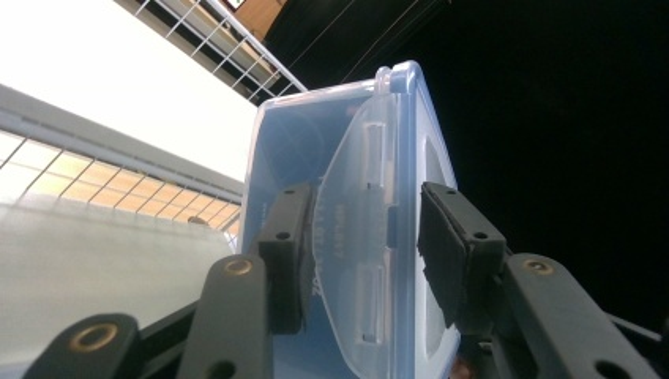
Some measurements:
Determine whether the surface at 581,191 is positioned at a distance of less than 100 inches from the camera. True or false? True.
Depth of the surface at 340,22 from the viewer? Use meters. The surface at 340,22 sits about 1.306 meters away.
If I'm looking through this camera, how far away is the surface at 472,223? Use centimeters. I'd estimate 8.1 centimeters.
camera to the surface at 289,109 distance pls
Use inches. 6.0 inches from the camera.
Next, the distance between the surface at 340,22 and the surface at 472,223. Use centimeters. Best guess: 138.5 centimeters.
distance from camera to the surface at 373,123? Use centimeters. Its depth is about 12.0 centimeters.
